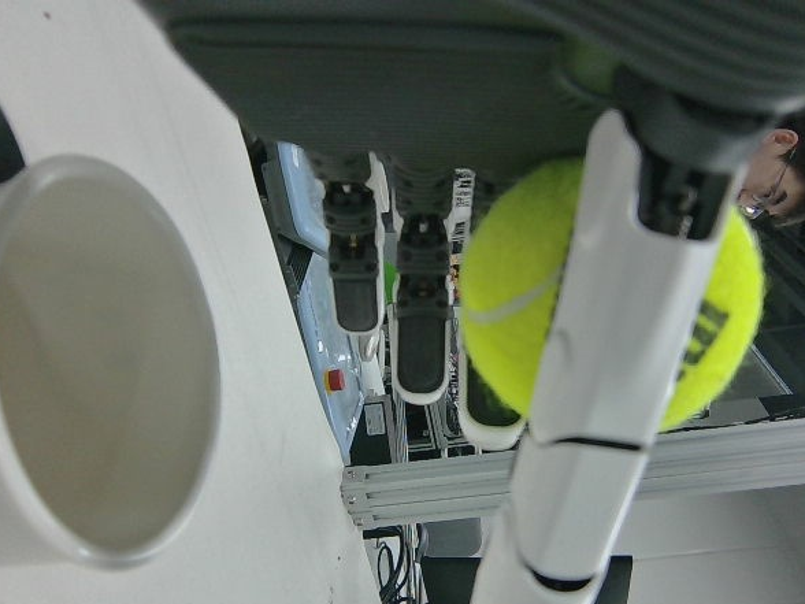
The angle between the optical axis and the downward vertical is 83 degrees.
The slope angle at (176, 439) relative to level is 90 degrees.
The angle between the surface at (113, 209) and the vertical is 12 degrees.
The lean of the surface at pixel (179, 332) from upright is 7 degrees.
